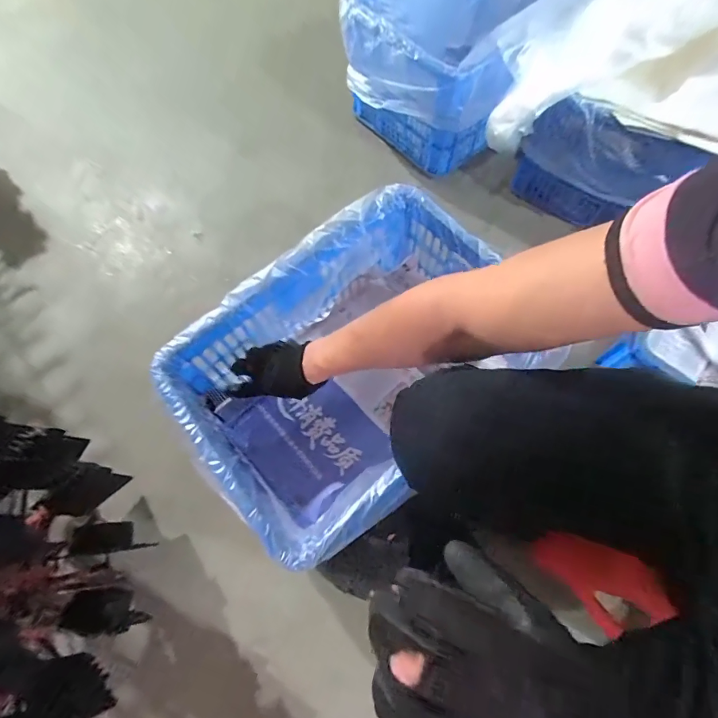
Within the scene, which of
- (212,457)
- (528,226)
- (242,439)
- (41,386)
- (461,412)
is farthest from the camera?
(528,226)

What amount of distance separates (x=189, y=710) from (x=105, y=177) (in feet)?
3.783

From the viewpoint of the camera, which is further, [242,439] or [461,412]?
[242,439]

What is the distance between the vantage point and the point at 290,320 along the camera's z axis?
29.73 inches

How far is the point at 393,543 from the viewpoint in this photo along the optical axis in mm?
693

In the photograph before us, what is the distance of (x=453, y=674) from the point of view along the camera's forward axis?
0.691 feet

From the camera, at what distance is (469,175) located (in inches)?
39.99

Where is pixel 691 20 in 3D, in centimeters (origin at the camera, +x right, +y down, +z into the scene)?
(55.1, -56.1, 70.5)

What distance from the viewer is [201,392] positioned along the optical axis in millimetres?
705

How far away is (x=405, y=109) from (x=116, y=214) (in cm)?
72.8

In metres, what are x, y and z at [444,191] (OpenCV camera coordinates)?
(0.220, -0.433, 1.101)

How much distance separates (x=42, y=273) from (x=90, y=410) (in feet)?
1.105

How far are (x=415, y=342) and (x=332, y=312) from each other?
397 millimetres

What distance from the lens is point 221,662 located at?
73.3 centimetres

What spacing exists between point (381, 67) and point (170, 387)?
781mm

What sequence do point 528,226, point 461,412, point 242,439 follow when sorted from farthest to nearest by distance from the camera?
point 528,226 > point 242,439 > point 461,412

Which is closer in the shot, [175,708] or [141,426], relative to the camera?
[175,708]

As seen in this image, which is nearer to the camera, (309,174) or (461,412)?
(461,412)

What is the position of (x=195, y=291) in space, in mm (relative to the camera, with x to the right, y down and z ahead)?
(-382, -158, 993)

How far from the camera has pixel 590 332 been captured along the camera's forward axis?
312 mm

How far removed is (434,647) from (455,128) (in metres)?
0.959

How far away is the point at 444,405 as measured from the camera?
399 mm

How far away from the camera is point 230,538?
73.5 cm
